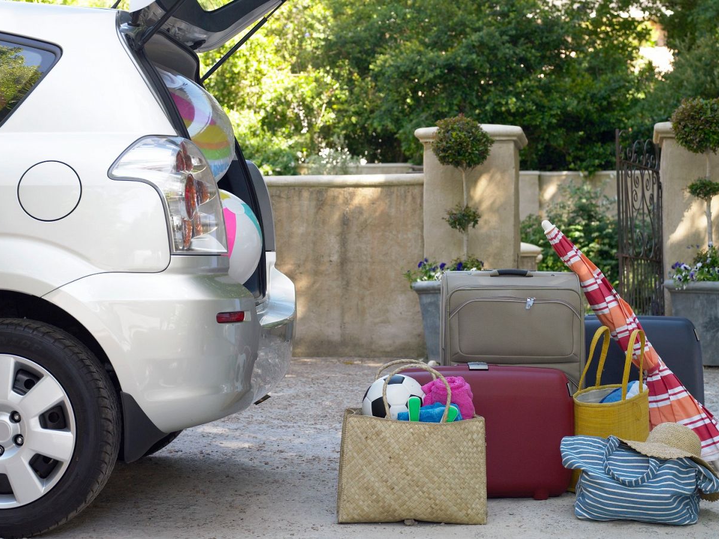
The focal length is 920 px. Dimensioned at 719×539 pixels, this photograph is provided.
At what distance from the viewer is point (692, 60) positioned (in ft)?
51.7

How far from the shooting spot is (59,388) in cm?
281

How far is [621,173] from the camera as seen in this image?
825cm

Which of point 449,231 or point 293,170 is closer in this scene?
point 449,231

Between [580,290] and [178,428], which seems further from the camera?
[580,290]

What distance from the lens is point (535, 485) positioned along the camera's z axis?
347 centimetres

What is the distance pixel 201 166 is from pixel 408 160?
53.9 feet

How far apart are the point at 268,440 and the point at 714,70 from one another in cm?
1305

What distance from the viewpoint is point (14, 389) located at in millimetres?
2838

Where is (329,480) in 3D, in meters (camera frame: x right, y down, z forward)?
(-0.12, 0.88, 3.83)

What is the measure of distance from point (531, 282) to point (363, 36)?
15023mm

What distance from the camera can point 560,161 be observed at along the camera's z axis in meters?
17.7

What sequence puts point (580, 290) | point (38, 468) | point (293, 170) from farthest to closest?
point (293, 170)
point (580, 290)
point (38, 468)

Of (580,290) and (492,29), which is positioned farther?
(492,29)

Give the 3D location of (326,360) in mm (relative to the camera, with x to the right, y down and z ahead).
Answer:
(-281, 767, 7740)

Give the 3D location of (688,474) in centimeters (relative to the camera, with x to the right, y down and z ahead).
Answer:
(114, 71, 319)

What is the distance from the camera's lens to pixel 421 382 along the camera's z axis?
3450 mm

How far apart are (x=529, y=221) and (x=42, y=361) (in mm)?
10366

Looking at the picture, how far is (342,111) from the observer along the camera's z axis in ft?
61.3

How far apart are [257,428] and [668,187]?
4.46 m

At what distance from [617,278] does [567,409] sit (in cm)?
989

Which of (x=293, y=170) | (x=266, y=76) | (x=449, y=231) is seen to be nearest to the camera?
(x=449, y=231)

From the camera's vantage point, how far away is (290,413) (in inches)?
213
